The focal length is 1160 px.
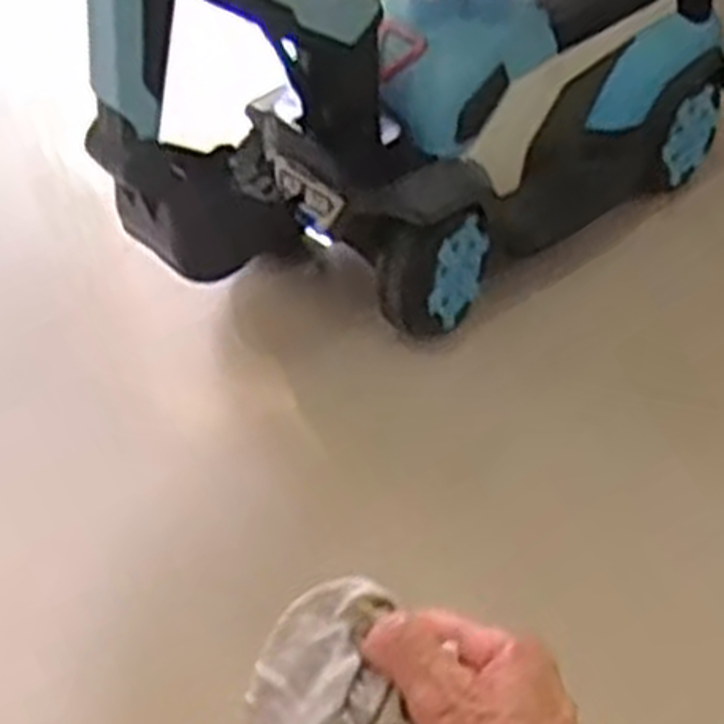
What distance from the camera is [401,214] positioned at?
1.16 m

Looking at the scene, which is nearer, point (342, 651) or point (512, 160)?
point (342, 651)

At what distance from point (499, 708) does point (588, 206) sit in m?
1.10

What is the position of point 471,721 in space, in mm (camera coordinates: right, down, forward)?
(35, 116, 371)

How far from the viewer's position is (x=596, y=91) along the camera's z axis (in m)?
1.34

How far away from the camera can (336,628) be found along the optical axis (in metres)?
0.42

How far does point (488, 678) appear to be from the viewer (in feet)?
1.29

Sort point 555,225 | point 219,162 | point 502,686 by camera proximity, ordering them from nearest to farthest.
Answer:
point 502,686 < point 219,162 < point 555,225

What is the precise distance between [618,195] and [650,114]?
103 mm

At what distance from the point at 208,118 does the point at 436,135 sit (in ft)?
0.98

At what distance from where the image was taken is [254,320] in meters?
1.41

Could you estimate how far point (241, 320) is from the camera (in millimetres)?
1411

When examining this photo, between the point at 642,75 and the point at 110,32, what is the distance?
67.0cm

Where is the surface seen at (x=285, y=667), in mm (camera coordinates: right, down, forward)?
(-27, 109, 414)

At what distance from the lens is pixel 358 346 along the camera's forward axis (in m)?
1.43

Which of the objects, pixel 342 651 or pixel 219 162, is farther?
pixel 219 162

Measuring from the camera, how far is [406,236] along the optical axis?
1.17 meters

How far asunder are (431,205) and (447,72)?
0.14m

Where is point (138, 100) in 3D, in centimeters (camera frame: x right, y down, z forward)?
(-18.3, -21.5, 97.2)

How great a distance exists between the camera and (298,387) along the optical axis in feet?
4.77

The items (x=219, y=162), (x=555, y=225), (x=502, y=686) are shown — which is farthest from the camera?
(x=555, y=225)

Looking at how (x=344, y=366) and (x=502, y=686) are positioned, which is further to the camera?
(x=344, y=366)

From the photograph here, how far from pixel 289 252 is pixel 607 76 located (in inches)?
16.77
